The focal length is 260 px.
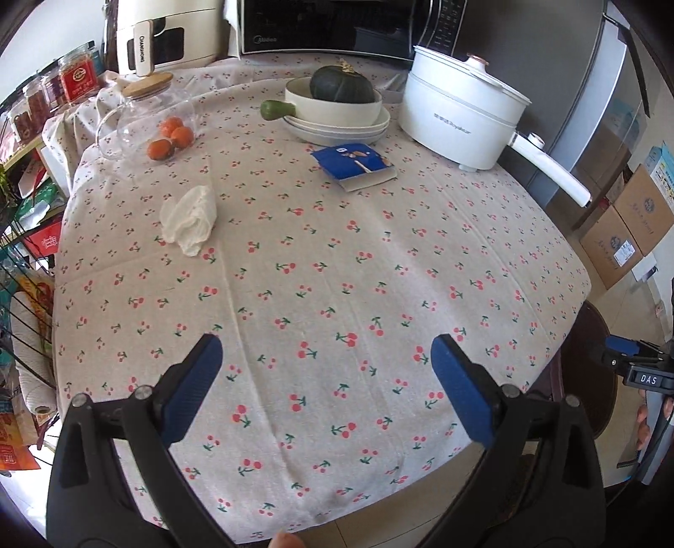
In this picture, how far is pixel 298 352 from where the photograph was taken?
199 mm

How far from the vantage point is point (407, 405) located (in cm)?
18.0

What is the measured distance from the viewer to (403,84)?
48.9 centimetres

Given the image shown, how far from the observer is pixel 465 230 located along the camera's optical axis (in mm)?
295

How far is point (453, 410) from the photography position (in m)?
0.170

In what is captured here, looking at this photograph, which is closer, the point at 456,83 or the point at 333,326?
the point at 333,326

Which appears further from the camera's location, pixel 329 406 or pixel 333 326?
pixel 333 326

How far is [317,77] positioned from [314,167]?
14.8cm

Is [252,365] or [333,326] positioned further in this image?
[333,326]

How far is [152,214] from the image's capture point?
25.9 centimetres

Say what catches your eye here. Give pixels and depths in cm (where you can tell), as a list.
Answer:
- white electric pot (461, 113): 31.1 cm
- cherry-print tablecloth (320, 269): 24.5 cm
- wire rack (25, 236)
- crumpled white tissue (188, 220): 23.1 cm
- green squash (342, 86): 30.6 cm
- blue packet (356, 162): 30.5 cm

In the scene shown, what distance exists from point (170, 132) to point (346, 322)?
0.406 metres

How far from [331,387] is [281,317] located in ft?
0.236

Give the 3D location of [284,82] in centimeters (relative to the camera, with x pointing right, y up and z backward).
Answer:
(-8.2, 36.1, -41.6)

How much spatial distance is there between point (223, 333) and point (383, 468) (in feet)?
0.546

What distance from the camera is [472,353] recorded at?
20.0 centimetres

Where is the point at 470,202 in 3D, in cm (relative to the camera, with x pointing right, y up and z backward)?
(21.6, 9.5, -33.7)

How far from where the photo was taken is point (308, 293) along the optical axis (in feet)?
0.752
